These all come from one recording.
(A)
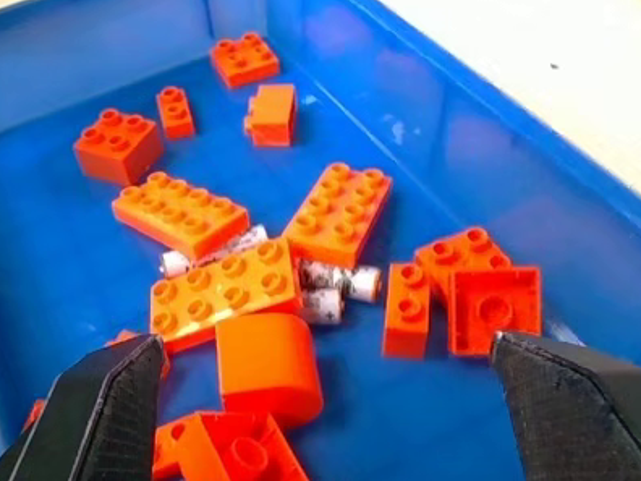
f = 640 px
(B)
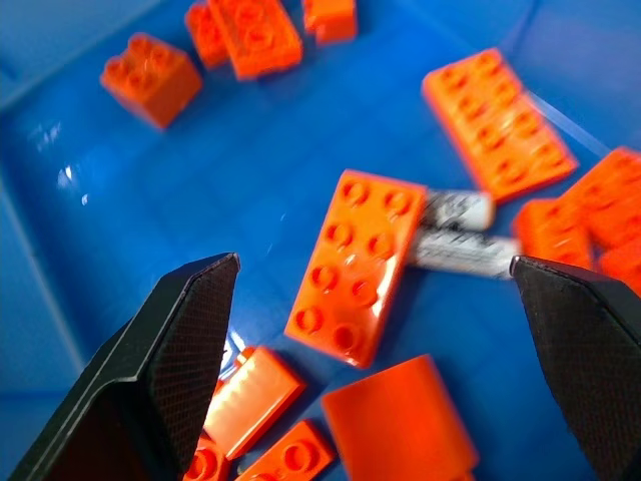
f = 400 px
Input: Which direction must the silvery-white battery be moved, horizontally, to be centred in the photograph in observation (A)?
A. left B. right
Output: B
